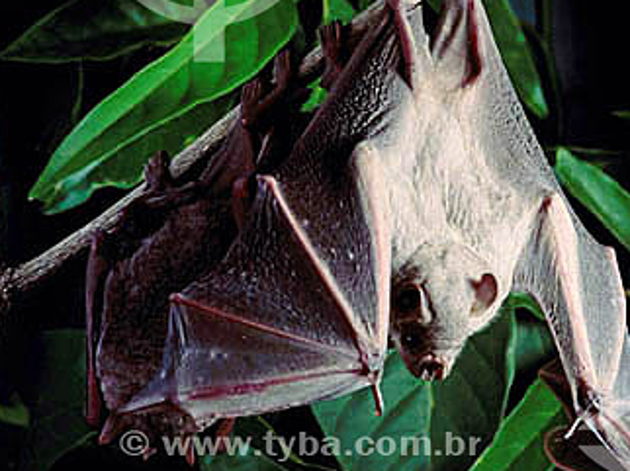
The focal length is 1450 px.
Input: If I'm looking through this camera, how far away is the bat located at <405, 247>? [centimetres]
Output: 32.5 centimetres.
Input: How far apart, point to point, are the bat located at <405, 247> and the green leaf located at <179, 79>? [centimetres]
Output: Looks like 10.5 centimetres.
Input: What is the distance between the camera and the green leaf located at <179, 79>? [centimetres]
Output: Approximately 39.6 centimetres.
